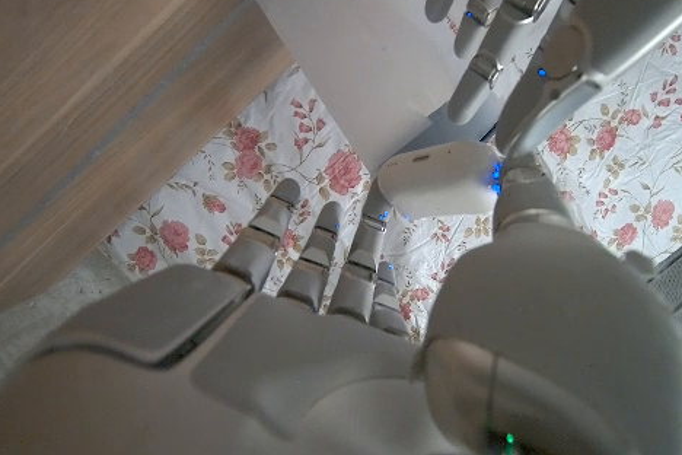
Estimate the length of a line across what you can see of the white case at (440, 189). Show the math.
Actual size ≈ 2.9 cm
Edges: (437, 146), (443, 216)
Apparent size = √((443 - 437)² + (216 - 146)²) = 70 px
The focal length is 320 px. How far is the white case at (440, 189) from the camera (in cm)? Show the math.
Depth = focal length × actual size / apparent size = 320 × 2.9 / 70 = 13.3 cm
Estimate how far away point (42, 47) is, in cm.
23.6
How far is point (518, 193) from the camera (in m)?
0.100
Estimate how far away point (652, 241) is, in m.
0.778
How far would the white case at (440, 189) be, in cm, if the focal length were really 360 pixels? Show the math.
Depth = focal length × actual size / apparent size = 360 × 2.9 / 70 = 14.9 cm
